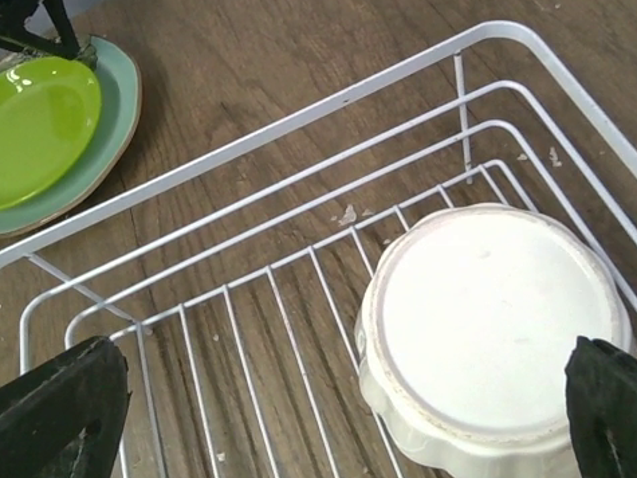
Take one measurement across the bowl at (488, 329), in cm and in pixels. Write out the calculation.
Physical size: about 13.2 cm
Edges: (412, 459), (561, 224)
Size in pixels = sqrt((561 - 412)^2 + (459 - 224)^2) = 278 px
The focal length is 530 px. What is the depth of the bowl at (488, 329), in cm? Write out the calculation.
Depth = focal length * physical size / size in pixels = 530 * 13.2 / 278 = 25.2 cm
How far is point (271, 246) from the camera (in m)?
0.355
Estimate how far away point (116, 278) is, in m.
0.371
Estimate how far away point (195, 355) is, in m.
0.331
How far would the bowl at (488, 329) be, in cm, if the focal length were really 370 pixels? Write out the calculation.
Depth = focal length * physical size / size in pixels = 370 * 13.2 / 278 = 17.6 cm
